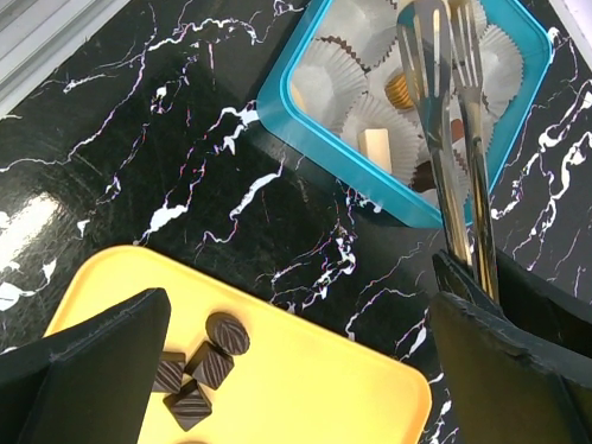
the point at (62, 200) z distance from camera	11.8 inches.
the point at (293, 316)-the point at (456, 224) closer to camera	The point at (456, 224).
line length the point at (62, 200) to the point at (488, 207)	10.8 inches.
